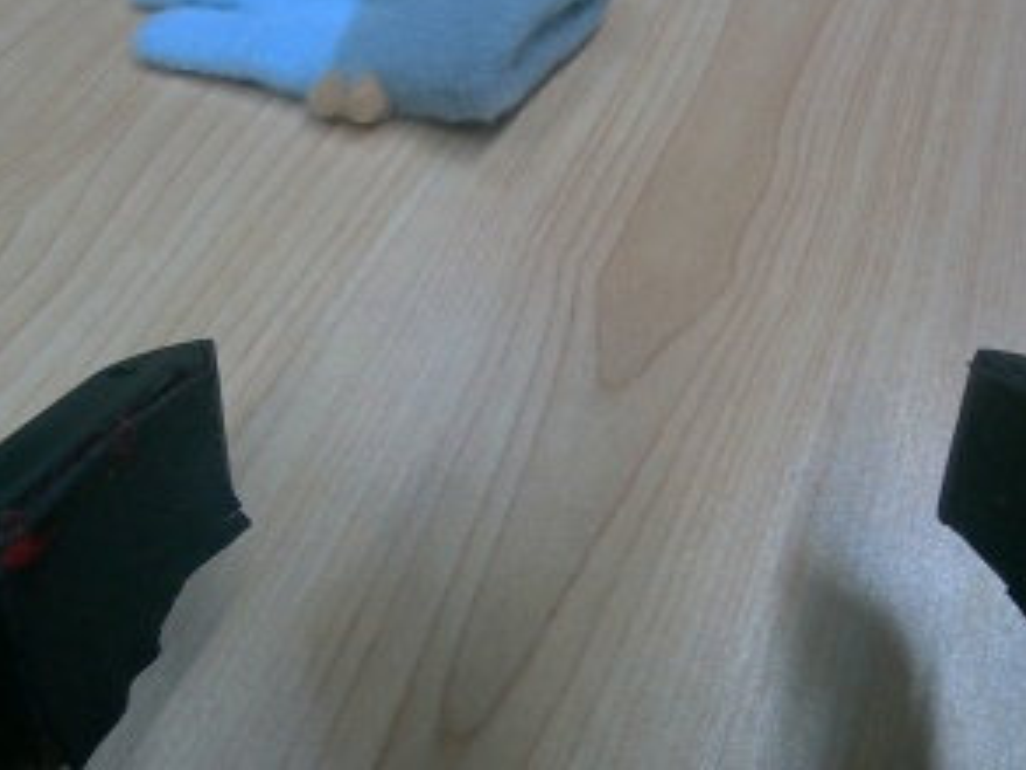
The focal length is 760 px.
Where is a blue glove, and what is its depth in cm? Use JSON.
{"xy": [386, 19], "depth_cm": 16.9}
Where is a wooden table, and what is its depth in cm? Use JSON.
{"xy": [754, 194], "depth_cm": 15.1}
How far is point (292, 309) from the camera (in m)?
0.143
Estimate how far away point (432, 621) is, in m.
0.109
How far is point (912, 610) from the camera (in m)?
0.105
